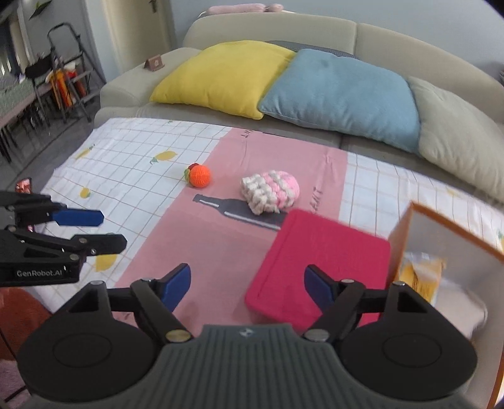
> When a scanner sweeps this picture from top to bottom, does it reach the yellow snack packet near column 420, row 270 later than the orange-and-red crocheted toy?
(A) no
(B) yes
B
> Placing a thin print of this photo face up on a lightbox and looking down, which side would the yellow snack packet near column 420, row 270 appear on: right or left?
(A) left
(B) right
B
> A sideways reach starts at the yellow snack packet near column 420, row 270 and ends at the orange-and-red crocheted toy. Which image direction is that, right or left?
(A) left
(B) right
A
